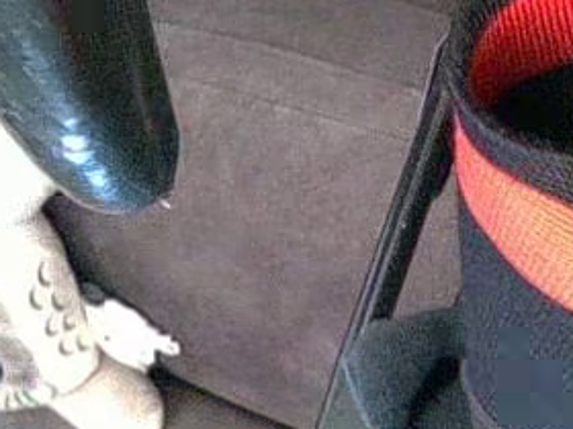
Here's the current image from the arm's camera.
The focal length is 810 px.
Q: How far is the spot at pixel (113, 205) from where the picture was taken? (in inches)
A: roughly 4.0 inches
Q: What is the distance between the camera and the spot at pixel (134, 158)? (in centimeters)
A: roughly 9.2 centimeters
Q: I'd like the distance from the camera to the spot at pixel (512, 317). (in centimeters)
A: roughly 12.0 centimeters
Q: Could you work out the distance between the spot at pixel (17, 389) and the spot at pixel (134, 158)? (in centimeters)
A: roughly 77.0 centimeters
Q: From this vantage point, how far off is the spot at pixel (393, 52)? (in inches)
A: roughly 24.7 inches
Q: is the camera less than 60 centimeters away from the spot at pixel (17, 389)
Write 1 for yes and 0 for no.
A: 0
